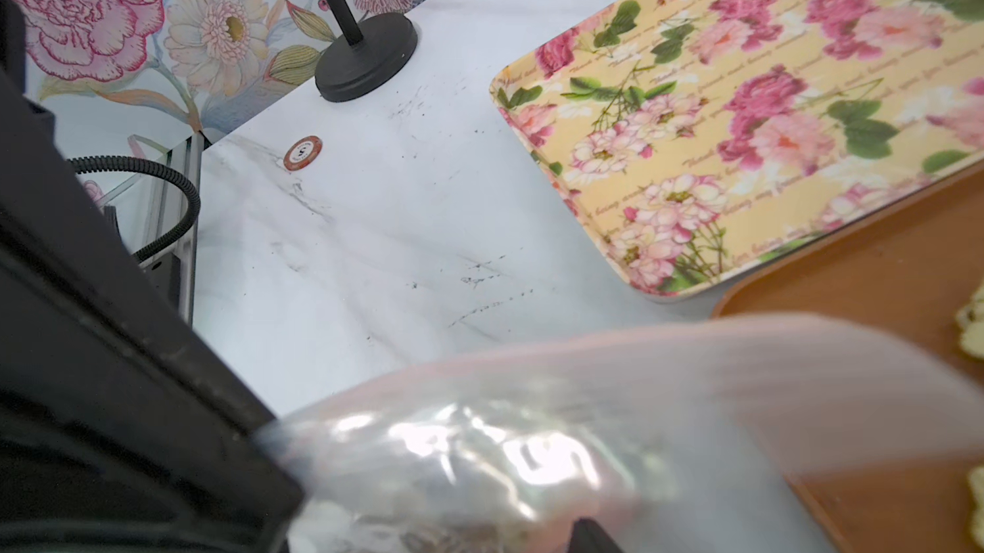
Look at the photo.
**Would you say the gripper sits to the left of the brown tray at 891,276?**
Yes.

**Is the flowered tray at 825,62 right or left of the gripper's fingertips from this viewpoint?**
Right.

**With respect to the picture, does the flowered tray at 825,62 head down or up to reach the brown tray at 891,276?**
Down.

